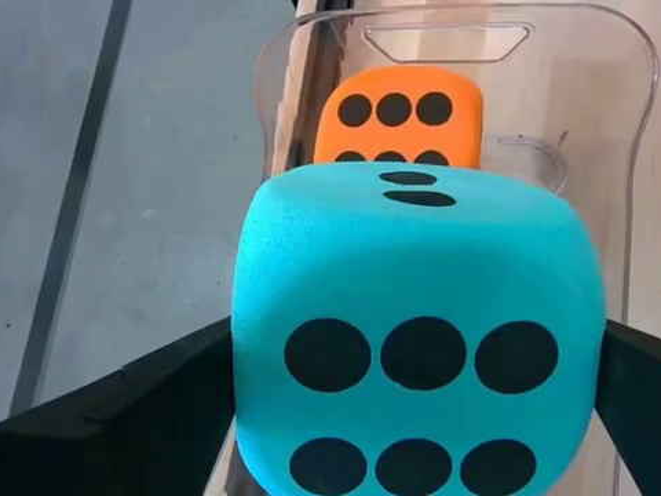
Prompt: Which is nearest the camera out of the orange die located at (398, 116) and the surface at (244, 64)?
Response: The orange die located at (398, 116)

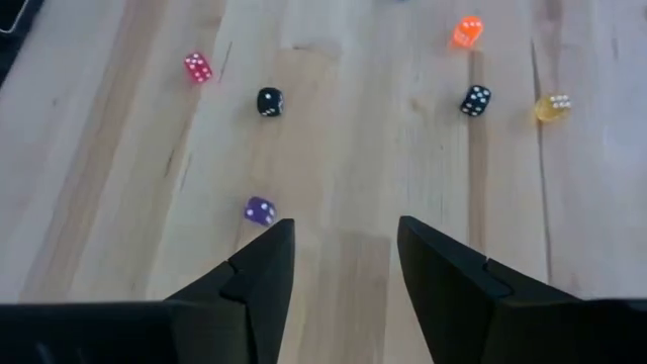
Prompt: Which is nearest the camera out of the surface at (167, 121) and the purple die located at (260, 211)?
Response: The purple die located at (260, 211)

